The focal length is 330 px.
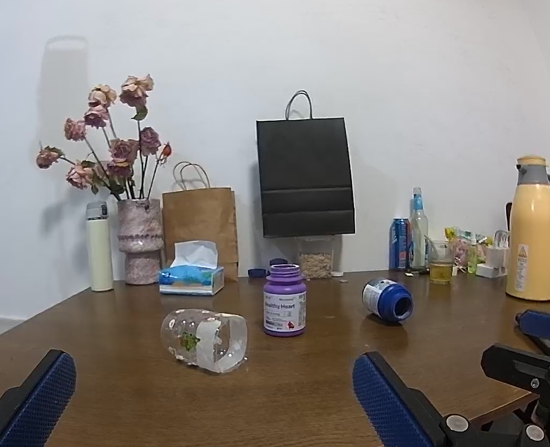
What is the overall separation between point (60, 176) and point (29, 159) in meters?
0.156

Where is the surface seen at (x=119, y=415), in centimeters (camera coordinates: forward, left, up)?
(23.5, 13.5, -17.4)

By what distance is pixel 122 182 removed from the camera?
32.42 inches

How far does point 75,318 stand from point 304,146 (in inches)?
27.68

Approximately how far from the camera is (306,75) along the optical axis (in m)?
1.020

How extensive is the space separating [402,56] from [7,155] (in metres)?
1.495

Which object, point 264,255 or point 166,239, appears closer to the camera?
point 166,239

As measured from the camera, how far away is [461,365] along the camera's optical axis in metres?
0.332

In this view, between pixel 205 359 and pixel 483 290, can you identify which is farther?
pixel 483 290

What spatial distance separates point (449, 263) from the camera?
31.67 inches

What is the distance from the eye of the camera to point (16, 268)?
89.2cm

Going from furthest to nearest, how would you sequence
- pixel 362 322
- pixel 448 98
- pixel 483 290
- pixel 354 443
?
pixel 448 98
pixel 483 290
pixel 362 322
pixel 354 443

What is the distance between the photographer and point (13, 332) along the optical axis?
40.1 centimetres

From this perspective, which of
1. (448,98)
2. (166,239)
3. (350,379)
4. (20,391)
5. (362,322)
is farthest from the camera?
(448,98)

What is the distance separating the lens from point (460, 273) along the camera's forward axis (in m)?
0.935

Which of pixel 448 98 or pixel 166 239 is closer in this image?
pixel 166 239

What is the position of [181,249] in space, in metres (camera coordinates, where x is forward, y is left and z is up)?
(0.805, 0.234, -0.065)

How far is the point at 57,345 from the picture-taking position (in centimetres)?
37.8

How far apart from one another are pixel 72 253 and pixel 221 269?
542mm

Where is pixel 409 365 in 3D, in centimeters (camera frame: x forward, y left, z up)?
(35.0, -17.0, -16.3)

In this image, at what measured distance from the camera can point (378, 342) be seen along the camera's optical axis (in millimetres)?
431

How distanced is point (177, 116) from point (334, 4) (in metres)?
0.740

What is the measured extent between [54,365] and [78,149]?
3.454ft
